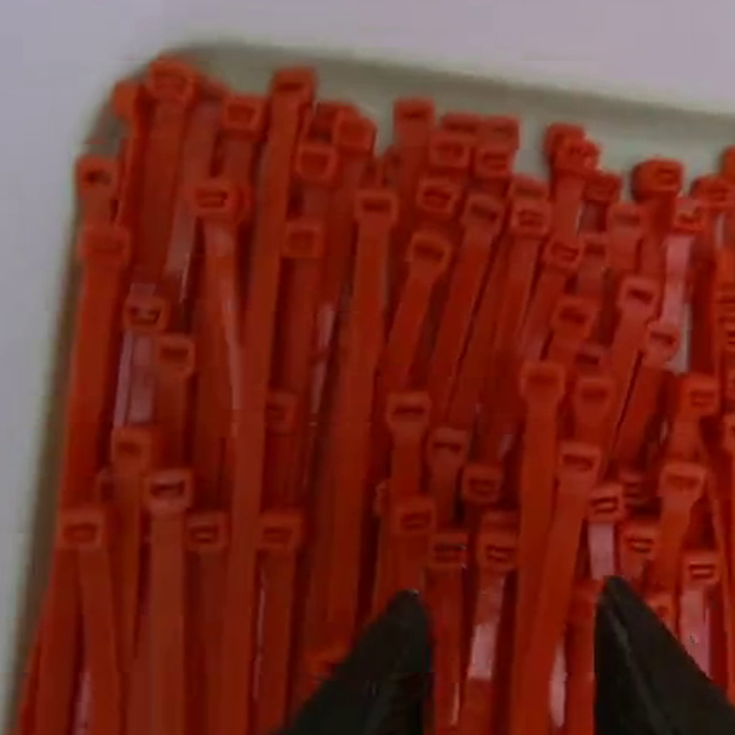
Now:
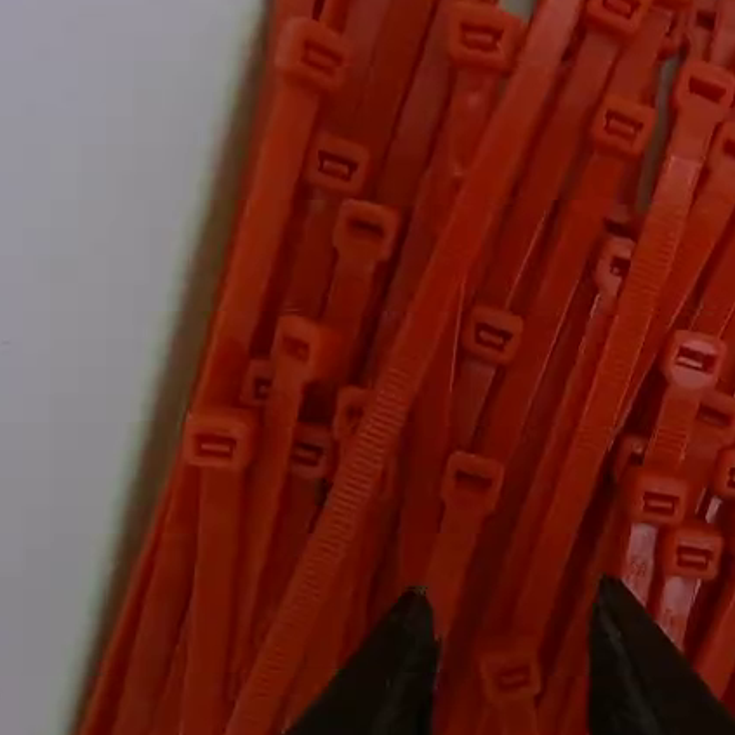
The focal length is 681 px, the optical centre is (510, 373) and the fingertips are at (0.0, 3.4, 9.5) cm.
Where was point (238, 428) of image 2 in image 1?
[97, 517]
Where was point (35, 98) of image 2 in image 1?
out of view
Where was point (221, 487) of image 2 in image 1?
[92, 563]
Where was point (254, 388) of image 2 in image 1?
[105, 485]
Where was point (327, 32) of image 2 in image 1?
[114, 228]
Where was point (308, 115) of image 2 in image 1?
[111, 287]
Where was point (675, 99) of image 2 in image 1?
[354, 218]
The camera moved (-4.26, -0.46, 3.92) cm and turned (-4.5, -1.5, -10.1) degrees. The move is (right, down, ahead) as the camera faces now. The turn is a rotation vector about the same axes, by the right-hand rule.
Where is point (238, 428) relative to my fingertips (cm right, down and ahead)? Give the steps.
Match in image 1: (97, 517)
Lens distortion: small
Without the rotation = (97, 517) rotated by (4.5, 1.5, 10.1) degrees = (111, 390)
Shift in x = 111 − 238 = -127 px
Pixels from centre = 111 − 510 = -399 px
Depth = (focal length × move right − pixels from centre × move ahead) / shift = (681 × (-4.26) − (-399) × 3.92) / (-127) = (-2901.06 − (-1564.08)) / (-127) = -1336.98 / (-127) = 10.5 cm
Right of the camera = (x − centre x) × depth / focal length = (238 − 510) × 10.5 / 681 = -4.2 cm
Down from the camera = (y − centre y) × depth / focal length = (428 − 373) × 10.5 / 681 = 0.8 cm
From the fingertips = (right, down, depth) − fingertips = (-4.2, 0.8, 10.5) − (0.0, 3.4, 9.5) = (-4.2, -2.6, 1.0) cm
Between the fingers? no
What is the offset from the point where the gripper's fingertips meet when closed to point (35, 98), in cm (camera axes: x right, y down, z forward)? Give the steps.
Match in image 1: out of view, so can't triangulate
Depth ≈ 10.4 cm
Right of the camera ≈ -7.4 cm
Down from the camera ≈ -4.3 cm
From the fingertips = (right, down, depth) − fingertips = (-7.4, -4.3, 10.4) − (0.0, 3.4, 9.5) = (-7.4, -7.7, 0.9) cm
Between the fingers? no
